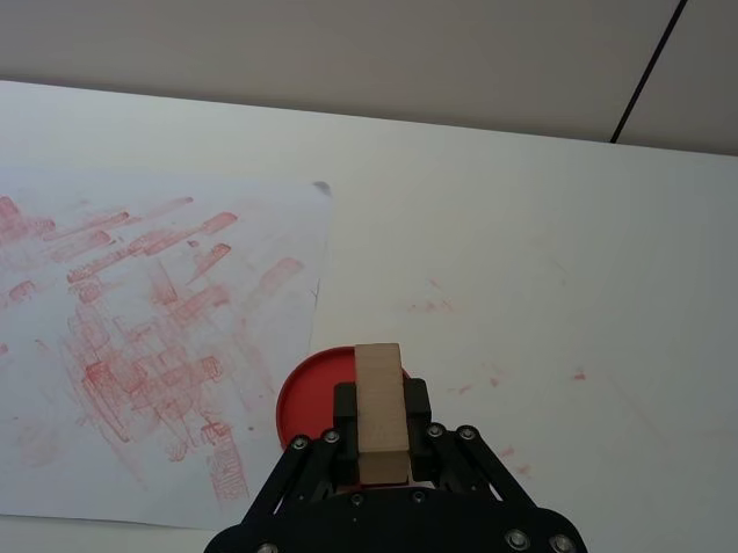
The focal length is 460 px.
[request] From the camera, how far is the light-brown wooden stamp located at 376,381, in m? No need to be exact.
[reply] Maybe 0.16 m.
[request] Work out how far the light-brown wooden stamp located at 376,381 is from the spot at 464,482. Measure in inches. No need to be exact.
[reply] Just about 2 in.
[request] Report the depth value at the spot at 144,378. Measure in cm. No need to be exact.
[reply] Roughly 22 cm.
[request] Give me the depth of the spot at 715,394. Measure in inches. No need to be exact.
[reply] Looks like 9 in.
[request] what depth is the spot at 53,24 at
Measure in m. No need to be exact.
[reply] Roughly 0.35 m from the viewpoint.
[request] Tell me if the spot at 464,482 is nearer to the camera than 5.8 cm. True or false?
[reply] false
